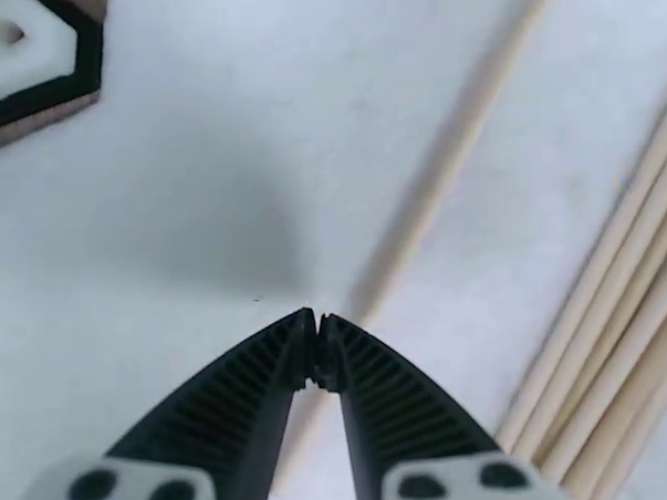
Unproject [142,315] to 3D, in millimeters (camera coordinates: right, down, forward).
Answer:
(-51, 17, 133)

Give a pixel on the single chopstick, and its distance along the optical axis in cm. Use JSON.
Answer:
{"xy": [425, 210], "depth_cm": 14.1}

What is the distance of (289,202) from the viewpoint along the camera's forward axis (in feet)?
0.438

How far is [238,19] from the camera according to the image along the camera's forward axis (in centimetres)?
12.2

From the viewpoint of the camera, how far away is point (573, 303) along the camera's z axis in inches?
5.97

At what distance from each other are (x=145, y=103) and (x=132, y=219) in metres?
0.029

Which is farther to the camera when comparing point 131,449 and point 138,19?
point 138,19

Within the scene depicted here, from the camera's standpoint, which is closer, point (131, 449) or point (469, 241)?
point (131, 449)

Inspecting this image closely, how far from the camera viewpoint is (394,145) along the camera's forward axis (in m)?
0.135

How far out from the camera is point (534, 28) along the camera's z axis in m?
0.135

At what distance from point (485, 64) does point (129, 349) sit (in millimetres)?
122

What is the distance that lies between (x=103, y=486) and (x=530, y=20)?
143 mm

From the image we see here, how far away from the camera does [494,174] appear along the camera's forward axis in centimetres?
14.2

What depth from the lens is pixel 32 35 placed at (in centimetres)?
11.0

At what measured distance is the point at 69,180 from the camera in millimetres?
123

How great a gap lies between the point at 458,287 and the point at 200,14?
0.100 m

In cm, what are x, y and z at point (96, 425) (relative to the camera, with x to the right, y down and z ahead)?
(-6.5, 4.8, 13.8)
